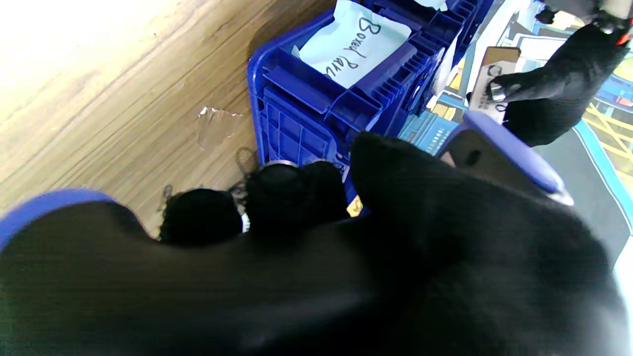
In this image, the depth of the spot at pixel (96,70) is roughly 6.8 inches.
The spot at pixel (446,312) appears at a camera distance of 2.1 inches.
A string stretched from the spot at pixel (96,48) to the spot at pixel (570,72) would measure 15.5 inches.
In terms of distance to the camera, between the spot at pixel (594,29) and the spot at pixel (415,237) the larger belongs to the spot at pixel (594,29).
